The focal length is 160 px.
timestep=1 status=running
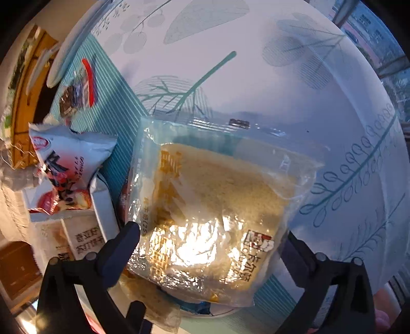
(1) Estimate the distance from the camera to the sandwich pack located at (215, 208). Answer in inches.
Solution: 3.3 inches
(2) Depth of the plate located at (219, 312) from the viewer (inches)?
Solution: 5.2 inches
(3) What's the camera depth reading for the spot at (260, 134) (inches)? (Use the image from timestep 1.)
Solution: 3.5 inches
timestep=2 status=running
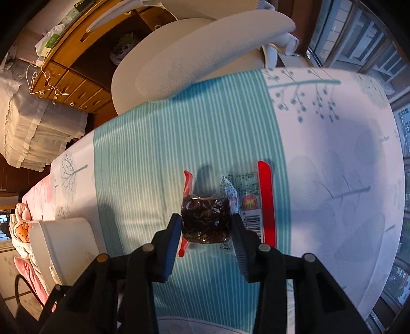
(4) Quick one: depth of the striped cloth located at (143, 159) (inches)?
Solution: 6.0 inches
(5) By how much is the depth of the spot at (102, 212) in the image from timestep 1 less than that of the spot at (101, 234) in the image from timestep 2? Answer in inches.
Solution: 1.8 inches
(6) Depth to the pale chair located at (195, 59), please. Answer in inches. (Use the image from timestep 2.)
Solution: 4.5 inches
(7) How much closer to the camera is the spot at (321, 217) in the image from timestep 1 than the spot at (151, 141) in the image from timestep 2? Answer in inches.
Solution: 2.4 inches
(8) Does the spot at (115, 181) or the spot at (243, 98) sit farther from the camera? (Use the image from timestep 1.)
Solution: the spot at (115, 181)
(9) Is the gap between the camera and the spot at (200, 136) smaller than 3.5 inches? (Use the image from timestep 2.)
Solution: no
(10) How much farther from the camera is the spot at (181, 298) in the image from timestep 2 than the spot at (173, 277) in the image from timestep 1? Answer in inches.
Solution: 1.8 inches
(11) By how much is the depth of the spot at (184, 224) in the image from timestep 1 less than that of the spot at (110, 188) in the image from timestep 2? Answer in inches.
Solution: 3.0 inches
